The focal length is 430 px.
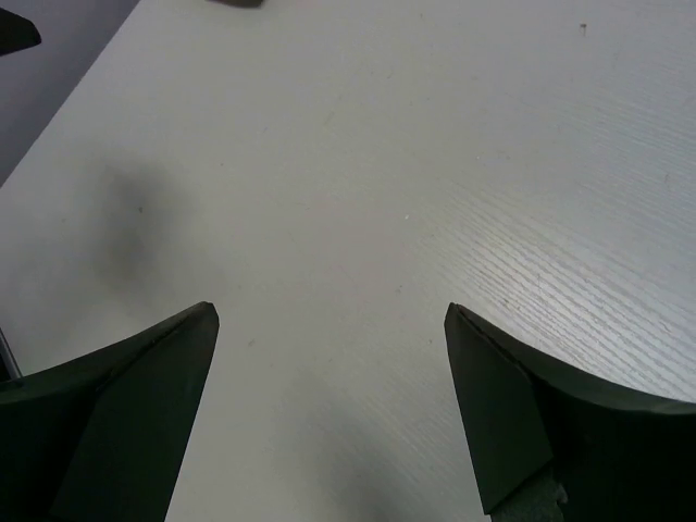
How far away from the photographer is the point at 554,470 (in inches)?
2.89

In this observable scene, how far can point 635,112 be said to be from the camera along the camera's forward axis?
26.1 cm

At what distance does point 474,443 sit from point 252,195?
299mm

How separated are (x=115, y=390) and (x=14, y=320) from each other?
487 mm

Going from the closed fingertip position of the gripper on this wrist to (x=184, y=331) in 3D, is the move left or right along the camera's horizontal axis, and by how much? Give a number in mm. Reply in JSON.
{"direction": "left", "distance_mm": 40}

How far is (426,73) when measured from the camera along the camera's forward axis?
0.332m

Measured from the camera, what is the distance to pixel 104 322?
400mm

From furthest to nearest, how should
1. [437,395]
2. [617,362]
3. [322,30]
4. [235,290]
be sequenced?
[322,30]
[235,290]
[437,395]
[617,362]

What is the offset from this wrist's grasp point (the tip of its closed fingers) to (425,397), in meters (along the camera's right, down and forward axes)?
(0.055, 0.064, 0.116)

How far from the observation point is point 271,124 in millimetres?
384

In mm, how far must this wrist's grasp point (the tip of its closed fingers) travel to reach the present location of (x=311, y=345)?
163

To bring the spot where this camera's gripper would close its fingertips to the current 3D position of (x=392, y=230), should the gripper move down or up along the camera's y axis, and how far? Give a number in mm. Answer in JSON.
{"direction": "up", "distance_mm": 43}

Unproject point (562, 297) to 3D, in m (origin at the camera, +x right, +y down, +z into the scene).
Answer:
(0.126, 0.018, 0.250)

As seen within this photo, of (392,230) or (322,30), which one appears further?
(322,30)

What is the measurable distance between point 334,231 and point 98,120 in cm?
36.6

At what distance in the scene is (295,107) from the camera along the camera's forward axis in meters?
0.378

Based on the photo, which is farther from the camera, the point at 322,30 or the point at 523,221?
the point at 322,30

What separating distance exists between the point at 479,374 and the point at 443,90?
0.873ft

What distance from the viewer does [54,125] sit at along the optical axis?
1.769 ft

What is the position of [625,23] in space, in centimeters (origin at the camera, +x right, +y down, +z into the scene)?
(18.4, -16.2, 27.9)

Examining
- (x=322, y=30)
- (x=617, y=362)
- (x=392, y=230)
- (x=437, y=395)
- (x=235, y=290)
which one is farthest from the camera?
(x=322, y=30)

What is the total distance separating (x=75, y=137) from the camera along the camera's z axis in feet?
1.674

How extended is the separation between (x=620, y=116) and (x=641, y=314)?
0.125 meters

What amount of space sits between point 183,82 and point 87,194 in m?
0.163

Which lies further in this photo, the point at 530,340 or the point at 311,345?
the point at 311,345

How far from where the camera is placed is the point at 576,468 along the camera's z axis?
6.6 centimetres

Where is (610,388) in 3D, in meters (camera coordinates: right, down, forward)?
(0.049, 0.023, 0.079)
